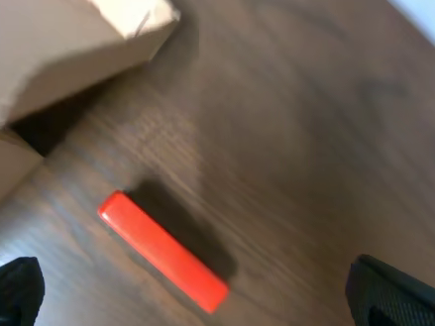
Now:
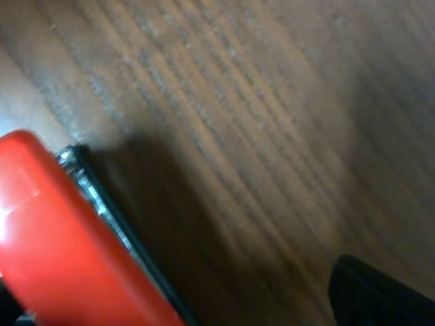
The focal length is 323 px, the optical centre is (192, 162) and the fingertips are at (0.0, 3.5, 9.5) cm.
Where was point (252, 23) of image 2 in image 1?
[179, 124]
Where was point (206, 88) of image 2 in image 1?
[168, 155]
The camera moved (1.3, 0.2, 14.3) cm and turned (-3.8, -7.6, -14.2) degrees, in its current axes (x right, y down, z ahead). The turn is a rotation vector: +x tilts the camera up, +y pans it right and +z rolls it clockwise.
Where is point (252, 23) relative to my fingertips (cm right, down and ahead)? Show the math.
Same point in image 1: (179, 124)
Lens distortion: small
Without the rotation = (179, 124) rotated by (3.8, 7.6, 14.2) degrees = (234, 105)
Shift in y = 105 - 23 = 82 px
Pixels from centre = 105 - 162 = -57 px
Depth = (focal length * move down - pixels from centre * move ahead) / shift = (323 * 0.2 - (-57) * 14.3) / 82 = (64.6 - (-815.1)) / 82 = 879.7 / 82 = 10.7 cm
Right of the camera = (x - centre x) * depth / focal length = (252 - 192) * 10.7 / 323 = 2.0 cm
Down from the camera = (y - centre y) * depth / focal length = (23 - 162) * 10.7 / 323 = -4.6 cm
Offset = (right, down, depth) - fingertips = (2.0, -4.6, 10.7) - (0.0, 3.5, 9.5) = (2.0, -8.1, 1.2) cm
Is that point where the fingertips would close? no
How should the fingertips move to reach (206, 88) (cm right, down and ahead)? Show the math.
Same point in image 1: (168, 155)
Lens distortion: small
Without the rotation = (168, 155) rotated by (3.8, 7.6, 14.2) degrees = (216, 133)
Shift in y = 133 - 88 = 45 px
Pixels from centre = 133 - 162 = -29 px
Depth = (focal length * move down - pixels from centre * move ahead) / shift = (323 * 0.2 - (-29) * 14.3) / 45 = (64.6 - (-414.7)) / 45 = 479.3 / 45 = 10.7 cm
Right of the camera = (x - centre x) * depth / focal length = (206 - 192) * 10.7 / 323 = 0.5 cm
Down from the camera = (y - centre y) * depth / focal length = (88 - 162) * 10.7 / 323 = -2.5 cm
Offset = (right, down, depth) - fingertips = (0.5, -2.5, 10.7) - (0.0, 3.5, 9.5) = (0.5, -6.0, 1.2) cm
Is that point where the fingertips would close? no
